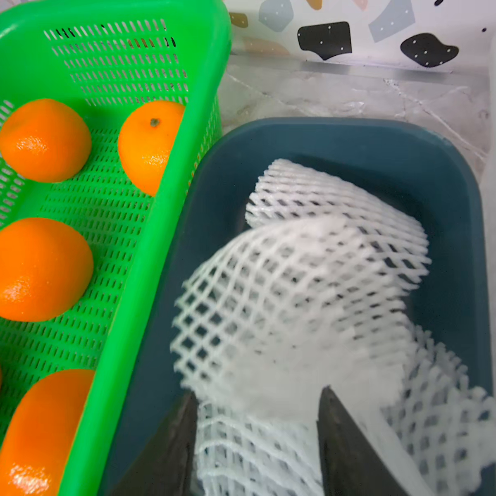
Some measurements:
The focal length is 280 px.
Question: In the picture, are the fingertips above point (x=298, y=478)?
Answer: Yes.

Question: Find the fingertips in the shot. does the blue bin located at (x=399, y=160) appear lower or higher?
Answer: Higher.

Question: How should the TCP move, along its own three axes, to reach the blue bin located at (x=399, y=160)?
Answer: 3.5 inches right, 2.1 inches up, 4.6 inches forward.

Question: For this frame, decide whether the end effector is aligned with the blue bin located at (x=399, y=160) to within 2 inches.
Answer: No.

